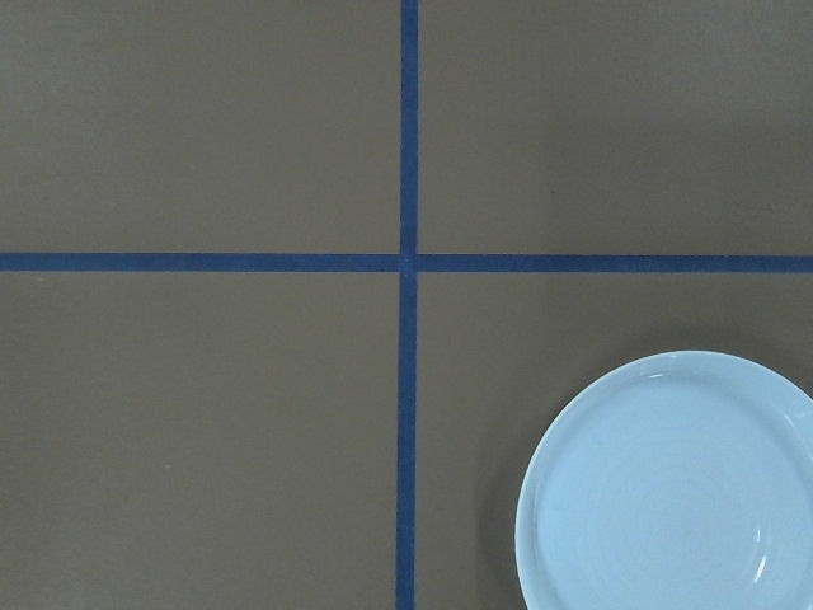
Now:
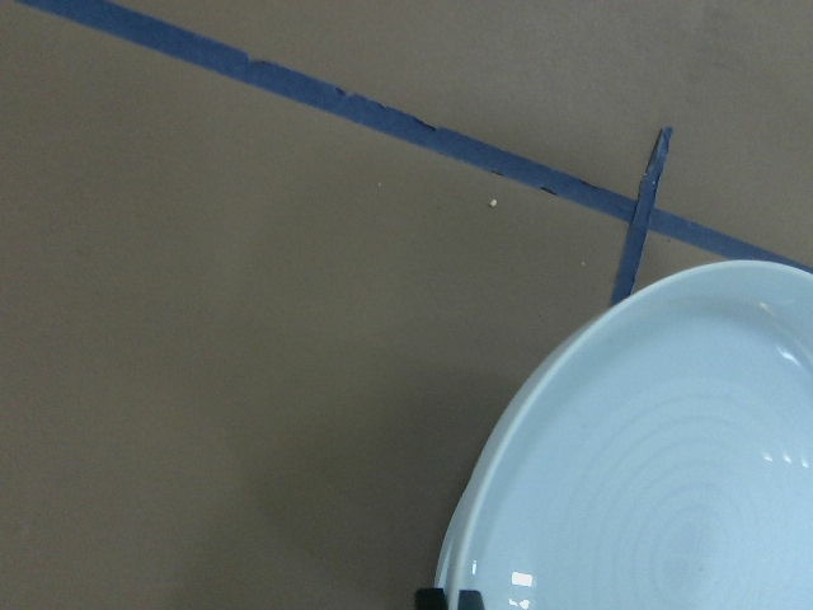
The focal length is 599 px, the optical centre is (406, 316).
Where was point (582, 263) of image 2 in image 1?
out of view
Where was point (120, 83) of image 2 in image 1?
[763, 300]
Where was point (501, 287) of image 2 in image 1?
out of view
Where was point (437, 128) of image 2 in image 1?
out of view
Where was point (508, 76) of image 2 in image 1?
out of view
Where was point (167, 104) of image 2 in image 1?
[788, 303]
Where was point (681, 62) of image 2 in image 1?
out of view
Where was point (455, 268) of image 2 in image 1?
out of view
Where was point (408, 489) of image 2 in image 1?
out of view
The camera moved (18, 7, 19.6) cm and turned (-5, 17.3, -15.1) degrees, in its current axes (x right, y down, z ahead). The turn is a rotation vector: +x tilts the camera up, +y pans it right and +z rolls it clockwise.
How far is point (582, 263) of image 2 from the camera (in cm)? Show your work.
In image 1: out of view, so can't triangulate
Depth: about 24.1 cm
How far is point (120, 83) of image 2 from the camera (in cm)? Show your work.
In image 1: (763, 300)
Lens distortion: small
Without the rotation = (763, 300) rotated by (5, -17.3, 15.1) degrees = (551, 313)
Parallax in x = 551 - 120 = 431 px
Pixels from centre = 551 - 406 = 145 px
Depth = (focal length * move right - pixels from centre * move ahead) / parallax = (599 * 18 - 145 * 19.6) / 431 = (10782 - 2842) / 431 = 7940 / 431 = 18.4 cm
